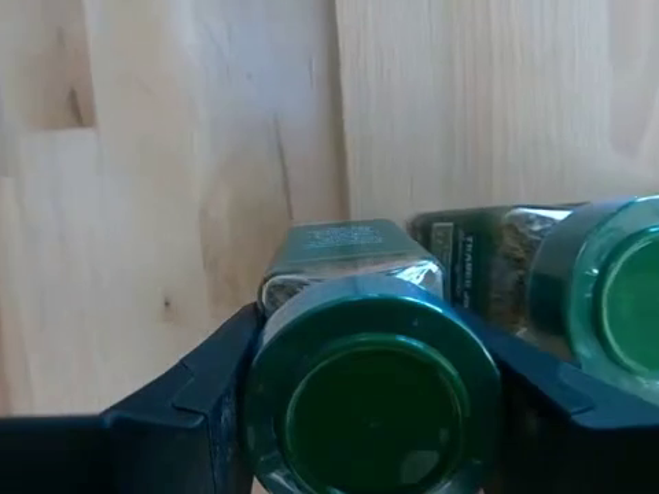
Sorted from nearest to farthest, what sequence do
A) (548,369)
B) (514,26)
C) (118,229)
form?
(548,369), (514,26), (118,229)

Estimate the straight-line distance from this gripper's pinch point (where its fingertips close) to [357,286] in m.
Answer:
0.030

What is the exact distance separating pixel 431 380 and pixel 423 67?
158 millimetres

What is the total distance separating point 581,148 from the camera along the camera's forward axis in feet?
0.678

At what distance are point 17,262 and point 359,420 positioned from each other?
0.212m

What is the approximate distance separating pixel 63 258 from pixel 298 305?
0.609ft

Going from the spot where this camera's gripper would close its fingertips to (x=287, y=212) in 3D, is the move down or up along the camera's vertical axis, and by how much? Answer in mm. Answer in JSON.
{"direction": "up", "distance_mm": 37}

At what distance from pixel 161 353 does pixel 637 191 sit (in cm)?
24.5

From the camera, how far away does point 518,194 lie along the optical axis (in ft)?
0.667

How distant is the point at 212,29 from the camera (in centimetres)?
22.2

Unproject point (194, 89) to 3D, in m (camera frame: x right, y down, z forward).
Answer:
(-0.068, -0.079, 0.222)

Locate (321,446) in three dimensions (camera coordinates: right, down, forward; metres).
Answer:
(-0.001, 0.034, 0.075)

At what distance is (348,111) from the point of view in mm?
191

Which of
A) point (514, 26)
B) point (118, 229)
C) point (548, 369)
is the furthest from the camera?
point (118, 229)

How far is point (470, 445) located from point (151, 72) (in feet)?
0.716

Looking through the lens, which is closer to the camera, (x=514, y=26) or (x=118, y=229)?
(x=514, y=26)

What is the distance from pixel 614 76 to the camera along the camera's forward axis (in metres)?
0.207

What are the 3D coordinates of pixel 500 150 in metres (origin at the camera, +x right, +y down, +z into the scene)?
(0.076, -0.043, 0.201)

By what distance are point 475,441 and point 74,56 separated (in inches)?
9.40

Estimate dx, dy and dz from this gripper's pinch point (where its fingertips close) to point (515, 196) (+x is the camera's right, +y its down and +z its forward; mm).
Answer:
(76, -42, 94)

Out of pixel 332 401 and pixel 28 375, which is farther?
pixel 28 375

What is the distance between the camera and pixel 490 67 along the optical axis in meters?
0.199

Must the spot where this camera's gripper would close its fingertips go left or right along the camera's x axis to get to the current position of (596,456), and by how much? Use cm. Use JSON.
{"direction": "right", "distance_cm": 2.5}

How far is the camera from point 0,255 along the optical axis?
212 mm

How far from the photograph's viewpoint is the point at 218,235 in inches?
8.96

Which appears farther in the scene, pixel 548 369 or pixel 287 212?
pixel 287 212

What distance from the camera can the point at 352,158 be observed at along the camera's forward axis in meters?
0.192
